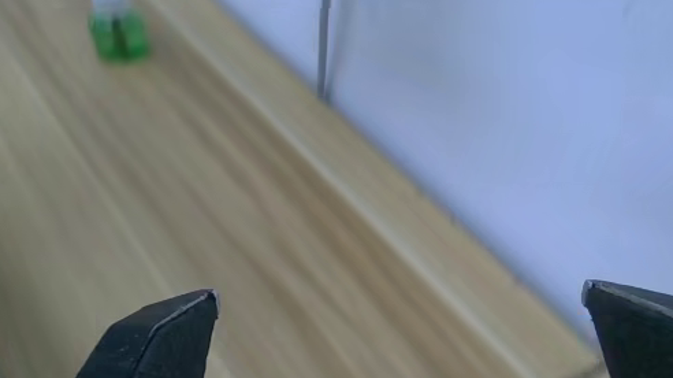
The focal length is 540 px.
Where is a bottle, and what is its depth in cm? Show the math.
Position in the image: (116, 26)
Opposite edges: (90, 16), (130, 2)
Size in pixels = sqrt((130 - 90)^2 + (16 - 2)^2) = 42 px
Actual size ≈ 3.6 cm
Distance = focal length * actual size / size in pixels = 540 * 3.6 / 42 = 46.3 cm
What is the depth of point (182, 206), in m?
0.37
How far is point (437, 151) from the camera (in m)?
0.41
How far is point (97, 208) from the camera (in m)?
0.36
